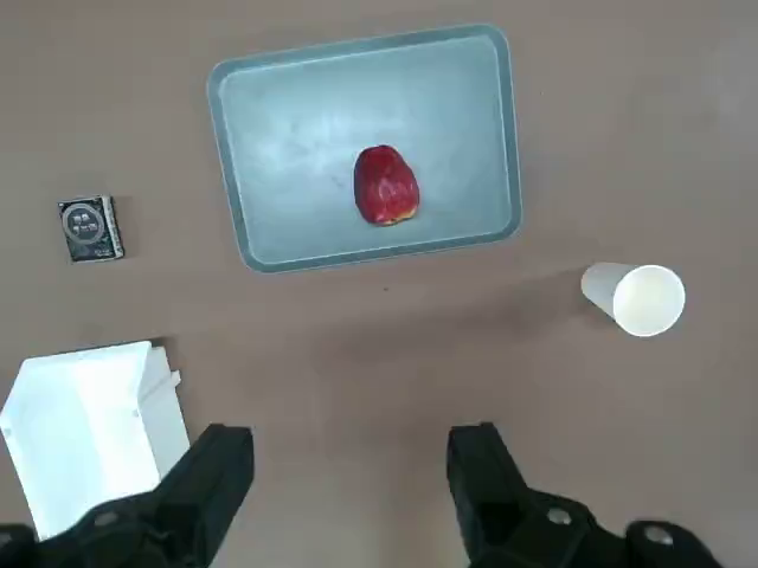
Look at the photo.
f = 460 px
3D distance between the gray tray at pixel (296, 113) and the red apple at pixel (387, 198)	16.5 cm.
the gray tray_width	35.3 cm.
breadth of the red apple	6.8 cm.
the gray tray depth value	53.7 cm.
